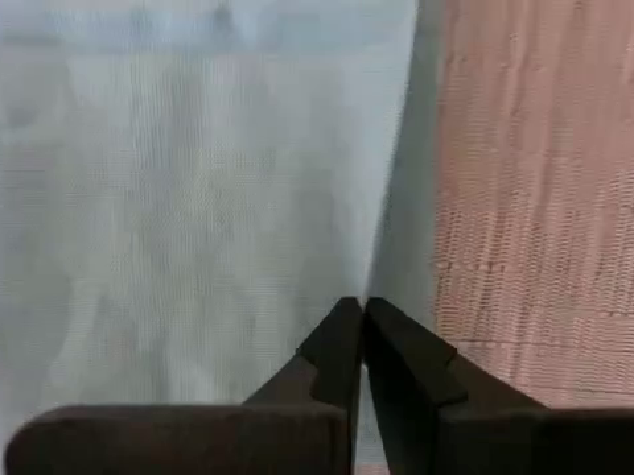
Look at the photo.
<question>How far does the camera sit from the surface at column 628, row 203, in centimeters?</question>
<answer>13.4 cm</answer>
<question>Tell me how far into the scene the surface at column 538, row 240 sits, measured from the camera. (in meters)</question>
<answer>0.132 m</answer>
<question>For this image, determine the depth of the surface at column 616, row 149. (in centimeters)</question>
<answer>13.2 cm</answer>
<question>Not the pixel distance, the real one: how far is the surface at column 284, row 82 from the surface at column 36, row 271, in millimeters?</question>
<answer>84 mm</answer>
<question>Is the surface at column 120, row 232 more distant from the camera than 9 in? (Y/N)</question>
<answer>N</answer>
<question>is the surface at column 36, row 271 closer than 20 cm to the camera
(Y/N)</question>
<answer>Y</answer>
